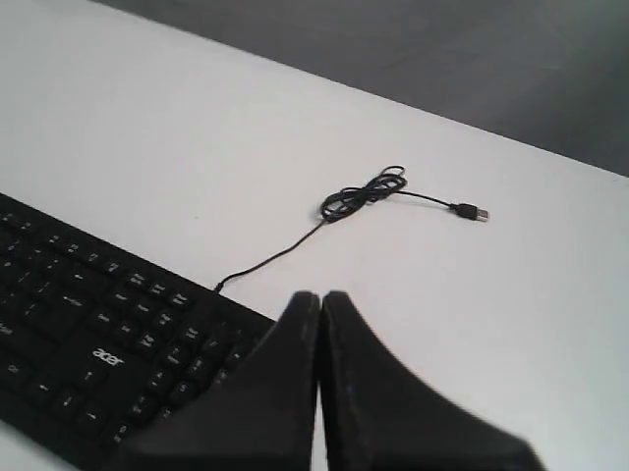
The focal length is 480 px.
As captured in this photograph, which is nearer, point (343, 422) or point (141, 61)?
point (343, 422)

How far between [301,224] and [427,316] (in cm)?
14.5

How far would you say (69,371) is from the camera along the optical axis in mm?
325

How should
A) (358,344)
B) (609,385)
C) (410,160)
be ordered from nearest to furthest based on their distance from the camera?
1. (358,344)
2. (609,385)
3. (410,160)

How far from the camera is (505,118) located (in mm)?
1070

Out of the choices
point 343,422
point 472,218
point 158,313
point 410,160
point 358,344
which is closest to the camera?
point 343,422

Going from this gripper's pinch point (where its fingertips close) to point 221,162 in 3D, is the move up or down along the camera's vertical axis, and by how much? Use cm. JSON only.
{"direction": "up", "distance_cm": 9.0}

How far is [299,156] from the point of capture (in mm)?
539

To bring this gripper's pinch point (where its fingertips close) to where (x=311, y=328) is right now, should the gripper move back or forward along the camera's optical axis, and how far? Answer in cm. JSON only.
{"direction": "back", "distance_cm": 2.6}

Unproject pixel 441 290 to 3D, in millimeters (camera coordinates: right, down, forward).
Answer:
(115, 68, 436)

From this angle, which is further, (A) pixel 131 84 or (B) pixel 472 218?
(A) pixel 131 84

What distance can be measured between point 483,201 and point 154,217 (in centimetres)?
33.9

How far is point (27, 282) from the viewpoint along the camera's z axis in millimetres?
365

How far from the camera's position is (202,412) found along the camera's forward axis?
0.208 feet

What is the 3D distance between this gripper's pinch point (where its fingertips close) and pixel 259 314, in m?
0.257

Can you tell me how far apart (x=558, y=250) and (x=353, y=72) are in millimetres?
772

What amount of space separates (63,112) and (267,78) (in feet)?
0.816

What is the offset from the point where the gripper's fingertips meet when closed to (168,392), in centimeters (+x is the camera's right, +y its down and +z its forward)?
(-9.7, 8.3, 20.1)

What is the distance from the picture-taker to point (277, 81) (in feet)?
2.096

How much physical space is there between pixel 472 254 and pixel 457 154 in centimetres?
15.5

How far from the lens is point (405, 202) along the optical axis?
1.667ft

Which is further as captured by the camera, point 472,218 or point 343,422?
point 472,218

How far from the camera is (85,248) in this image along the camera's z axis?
391 millimetres

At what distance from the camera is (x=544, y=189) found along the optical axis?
21.70 inches

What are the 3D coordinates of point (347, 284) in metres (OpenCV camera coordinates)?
(0.030, 0.061, 0.428)

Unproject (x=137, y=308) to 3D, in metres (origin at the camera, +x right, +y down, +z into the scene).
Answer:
(-0.130, 0.069, 0.358)

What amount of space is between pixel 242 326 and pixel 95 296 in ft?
0.363
